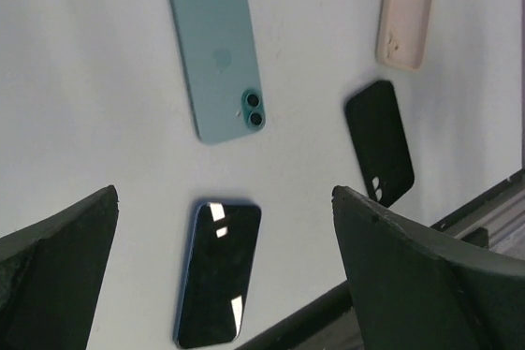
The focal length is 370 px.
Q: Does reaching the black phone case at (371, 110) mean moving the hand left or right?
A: Right
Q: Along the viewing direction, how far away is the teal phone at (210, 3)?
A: 12.5 inches
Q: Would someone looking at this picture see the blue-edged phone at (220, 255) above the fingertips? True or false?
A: False
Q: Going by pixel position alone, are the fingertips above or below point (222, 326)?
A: Above
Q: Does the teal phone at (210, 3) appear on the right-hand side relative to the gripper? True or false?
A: False
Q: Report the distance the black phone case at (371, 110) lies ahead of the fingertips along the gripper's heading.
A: 8.9 inches
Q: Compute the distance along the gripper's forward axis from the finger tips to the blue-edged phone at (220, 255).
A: 2.5 inches
